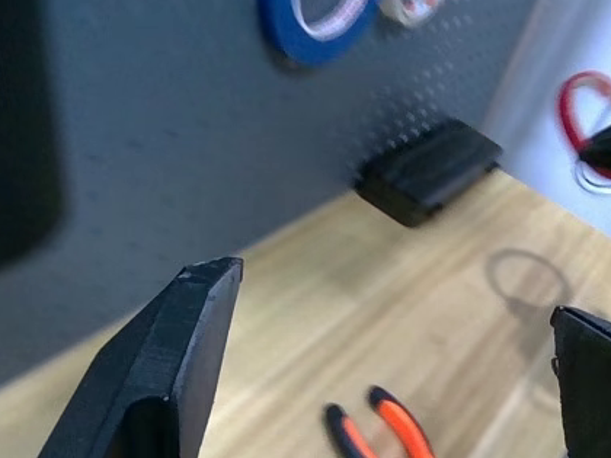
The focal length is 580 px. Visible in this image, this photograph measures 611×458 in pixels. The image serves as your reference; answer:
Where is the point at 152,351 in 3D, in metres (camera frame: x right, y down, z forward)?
(-0.023, 0.018, 0.086)

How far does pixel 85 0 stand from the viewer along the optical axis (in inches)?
9.88

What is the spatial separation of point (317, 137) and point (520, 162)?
26.29 inches

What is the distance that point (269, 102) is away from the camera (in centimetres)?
38.0

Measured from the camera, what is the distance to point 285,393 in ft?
1.280

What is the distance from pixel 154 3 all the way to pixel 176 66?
0.034m

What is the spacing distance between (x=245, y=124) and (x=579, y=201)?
81.6 centimetres

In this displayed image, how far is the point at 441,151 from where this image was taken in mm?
622

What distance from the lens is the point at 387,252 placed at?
1.729ft

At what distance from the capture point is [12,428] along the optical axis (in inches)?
12.93

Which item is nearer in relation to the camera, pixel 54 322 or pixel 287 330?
pixel 54 322

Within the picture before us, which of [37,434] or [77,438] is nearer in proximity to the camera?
[77,438]

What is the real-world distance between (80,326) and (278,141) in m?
0.174

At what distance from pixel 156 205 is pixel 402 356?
21.2 centimetres

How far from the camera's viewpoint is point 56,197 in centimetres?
28.3

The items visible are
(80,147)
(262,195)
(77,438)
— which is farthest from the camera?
(262,195)

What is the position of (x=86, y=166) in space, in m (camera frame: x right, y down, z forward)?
(-0.104, -0.029, 0.289)

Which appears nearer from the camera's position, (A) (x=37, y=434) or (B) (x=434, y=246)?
(A) (x=37, y=434)

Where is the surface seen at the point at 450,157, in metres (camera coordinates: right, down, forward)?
(0.154, -0.076, 0.614)

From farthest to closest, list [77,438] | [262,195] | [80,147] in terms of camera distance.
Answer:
[262,195] > [80,147] > [77,438]

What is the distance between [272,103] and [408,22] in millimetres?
132

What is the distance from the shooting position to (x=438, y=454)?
364mm

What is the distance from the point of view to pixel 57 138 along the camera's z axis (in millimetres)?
269
